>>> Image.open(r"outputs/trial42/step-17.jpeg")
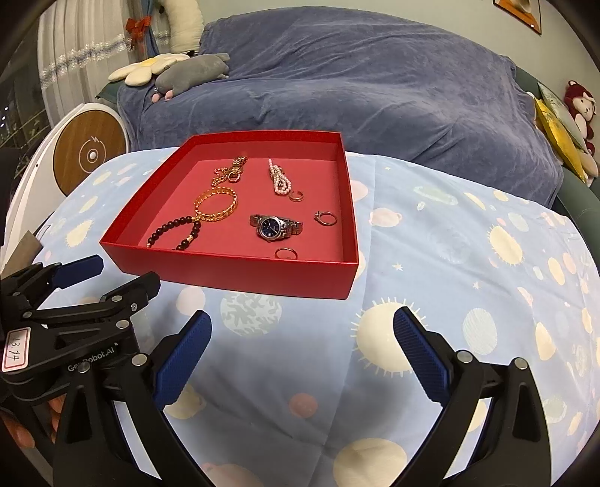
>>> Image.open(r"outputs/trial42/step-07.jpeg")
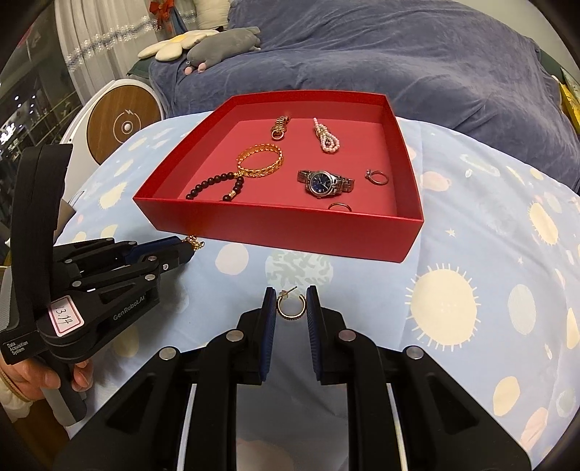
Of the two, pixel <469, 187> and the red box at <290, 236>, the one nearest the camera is the red box at <290, 236>.
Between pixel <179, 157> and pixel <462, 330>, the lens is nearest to pixel <462, 330>.
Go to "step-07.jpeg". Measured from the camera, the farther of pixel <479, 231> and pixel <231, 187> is pixel <231, 187>.
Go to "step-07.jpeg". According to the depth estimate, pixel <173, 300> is 15.9 centimetres from the camera.
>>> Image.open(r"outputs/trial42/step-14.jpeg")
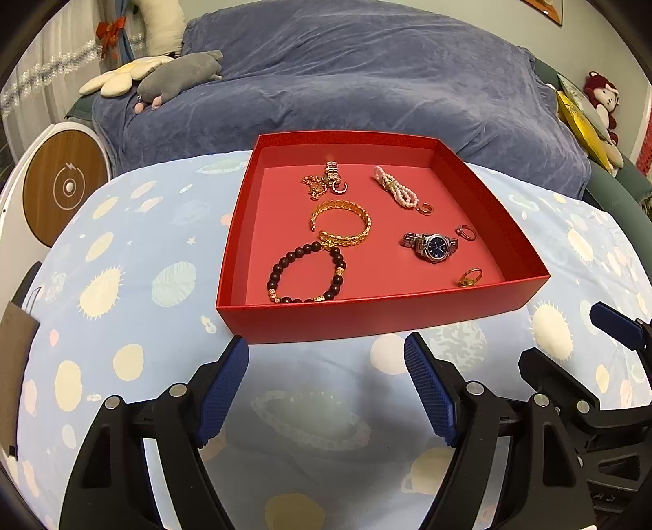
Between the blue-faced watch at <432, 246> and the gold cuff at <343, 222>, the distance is 8.7 centimetres.
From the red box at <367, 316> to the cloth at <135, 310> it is 19.2 centimetres.
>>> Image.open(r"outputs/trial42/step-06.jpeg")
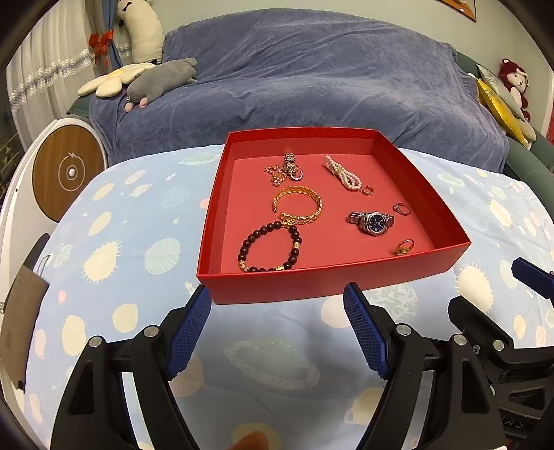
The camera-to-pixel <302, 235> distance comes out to 21.8 centimetres.
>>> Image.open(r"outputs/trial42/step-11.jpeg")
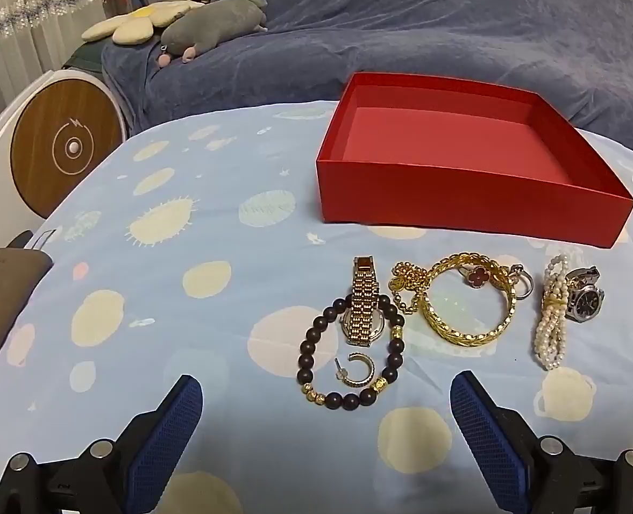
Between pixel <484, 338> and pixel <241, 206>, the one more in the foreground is pixel <484, 338>.
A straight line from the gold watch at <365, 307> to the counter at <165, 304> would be 12.9 centimetres long.
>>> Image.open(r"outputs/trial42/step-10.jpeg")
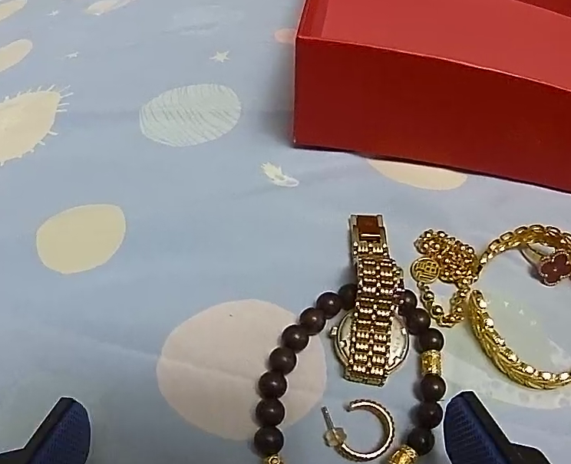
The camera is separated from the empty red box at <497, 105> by 16.0 centimetres.
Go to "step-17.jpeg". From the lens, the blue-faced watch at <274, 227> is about 22.3 centimetres away.
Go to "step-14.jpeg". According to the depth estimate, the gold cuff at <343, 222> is 23.8 centimetres from the camera.
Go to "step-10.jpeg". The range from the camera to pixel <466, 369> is 13.3 centimetres.
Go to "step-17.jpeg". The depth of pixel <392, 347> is 15.4 centimetres.
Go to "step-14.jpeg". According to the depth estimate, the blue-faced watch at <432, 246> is 20.4 centimetres from the camera.
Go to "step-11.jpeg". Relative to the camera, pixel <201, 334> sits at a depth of 18.2 centimetres.
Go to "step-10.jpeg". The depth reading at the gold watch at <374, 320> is 13.5 centimetres.
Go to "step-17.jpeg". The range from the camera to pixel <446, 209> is 25.8 centimetres.
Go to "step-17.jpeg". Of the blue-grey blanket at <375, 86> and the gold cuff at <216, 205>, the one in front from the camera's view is the gold cuff.
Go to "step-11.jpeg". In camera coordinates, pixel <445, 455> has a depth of 11.9 centimetres.
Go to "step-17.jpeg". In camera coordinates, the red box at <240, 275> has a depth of 17.0 centimetres.
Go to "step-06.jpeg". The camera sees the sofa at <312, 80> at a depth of 75.3 centimetres.
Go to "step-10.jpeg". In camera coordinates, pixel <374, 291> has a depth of 13.4 centimetres.
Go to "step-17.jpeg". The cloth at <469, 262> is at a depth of 20.3 centimetres.
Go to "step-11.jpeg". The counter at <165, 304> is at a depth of 20.2 centimetres.
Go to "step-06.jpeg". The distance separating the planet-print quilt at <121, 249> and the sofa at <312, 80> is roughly 93.6 centimetres.
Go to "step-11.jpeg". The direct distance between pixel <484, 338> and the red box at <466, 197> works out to 9.4 centimetres.
